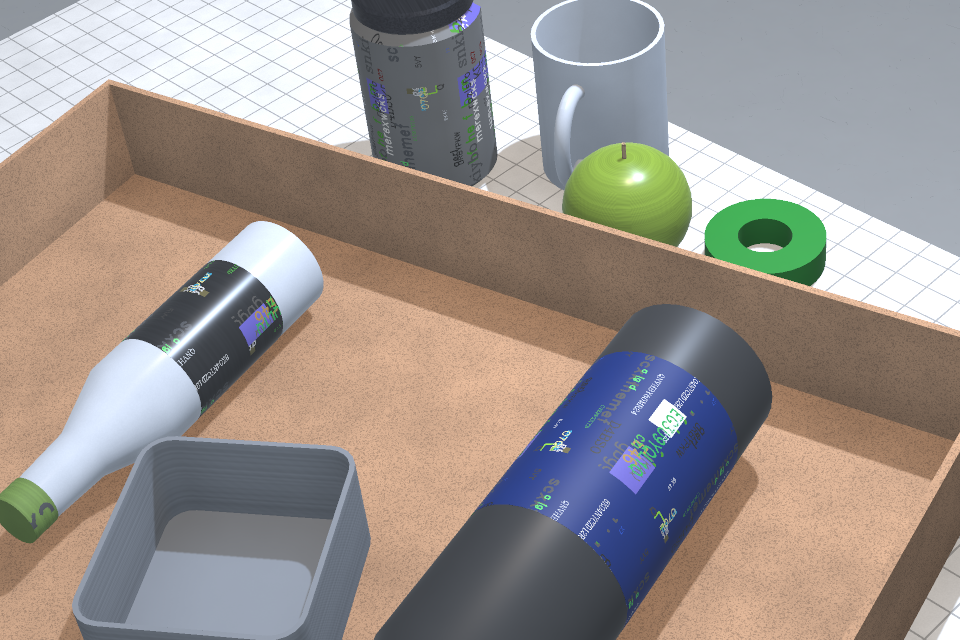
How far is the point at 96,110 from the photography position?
1.117m

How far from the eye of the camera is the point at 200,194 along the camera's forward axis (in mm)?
1140

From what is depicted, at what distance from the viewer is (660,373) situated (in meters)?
0.839

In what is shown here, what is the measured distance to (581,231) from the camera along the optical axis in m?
0.963

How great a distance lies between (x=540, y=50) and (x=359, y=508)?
33.3cm

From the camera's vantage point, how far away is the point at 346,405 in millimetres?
973

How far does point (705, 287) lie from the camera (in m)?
0.936

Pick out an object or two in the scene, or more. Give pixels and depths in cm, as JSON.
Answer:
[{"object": "bottle", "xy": [169, 370], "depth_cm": 93.1}]

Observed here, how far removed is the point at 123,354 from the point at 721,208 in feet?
1.256

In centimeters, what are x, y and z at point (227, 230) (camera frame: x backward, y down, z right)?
(-110.8, -5.7, -16.2)

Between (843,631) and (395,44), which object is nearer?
(843,631)

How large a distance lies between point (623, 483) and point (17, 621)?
0.321m

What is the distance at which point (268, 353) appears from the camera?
101.4 centimetres

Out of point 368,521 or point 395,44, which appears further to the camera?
point 395,44

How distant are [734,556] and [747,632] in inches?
1.89

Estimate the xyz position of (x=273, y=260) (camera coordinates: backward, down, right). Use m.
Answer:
(-0.990, -0.034, -0.118)

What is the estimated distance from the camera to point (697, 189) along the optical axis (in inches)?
43.15

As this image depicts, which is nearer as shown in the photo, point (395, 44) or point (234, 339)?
point (234, 339)
